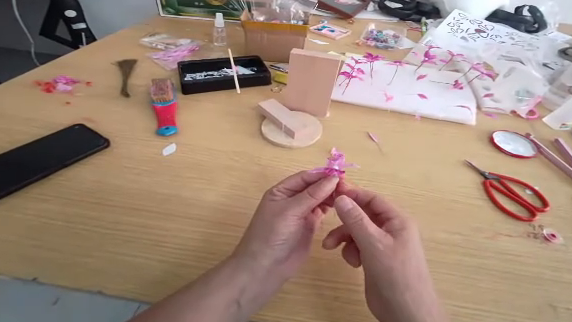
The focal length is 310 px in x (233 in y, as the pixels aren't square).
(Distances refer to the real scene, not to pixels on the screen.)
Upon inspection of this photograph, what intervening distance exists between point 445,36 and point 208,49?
64.9 centimetres

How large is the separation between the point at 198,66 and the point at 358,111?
34.5cm

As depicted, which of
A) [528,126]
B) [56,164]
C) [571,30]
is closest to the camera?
[56,164]

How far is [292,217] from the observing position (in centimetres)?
30.0

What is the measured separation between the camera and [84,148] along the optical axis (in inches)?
18.54

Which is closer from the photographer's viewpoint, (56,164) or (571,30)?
(56,164)

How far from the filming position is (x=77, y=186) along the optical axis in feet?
1.43

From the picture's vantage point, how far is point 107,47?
65.3 cm

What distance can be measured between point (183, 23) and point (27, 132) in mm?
520

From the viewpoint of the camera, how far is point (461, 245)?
0.40 metres

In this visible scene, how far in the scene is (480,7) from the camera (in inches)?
32.57

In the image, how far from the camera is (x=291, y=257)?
305 mm

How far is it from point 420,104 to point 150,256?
46.6 cm

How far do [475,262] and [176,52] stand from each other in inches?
27.09

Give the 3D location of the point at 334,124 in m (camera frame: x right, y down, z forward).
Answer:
(0.080, -0.076, 0.525)

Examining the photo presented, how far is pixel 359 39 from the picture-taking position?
0.76 m

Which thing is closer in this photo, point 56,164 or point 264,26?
point 56,164

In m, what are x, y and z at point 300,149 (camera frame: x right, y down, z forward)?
(0.022, -0.024, 0.488)

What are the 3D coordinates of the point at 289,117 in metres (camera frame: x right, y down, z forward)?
(0.005, -0.086, 0.487)

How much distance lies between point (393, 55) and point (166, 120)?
57.0 cm

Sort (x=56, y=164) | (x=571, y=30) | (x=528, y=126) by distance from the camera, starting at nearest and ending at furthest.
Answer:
1. (x=56, y=164)
2. (x=528, y=126)
3. (x=571, y=30)

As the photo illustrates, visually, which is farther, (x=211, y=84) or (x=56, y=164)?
(x=211, y=84)

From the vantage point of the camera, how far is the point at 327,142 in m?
0.50
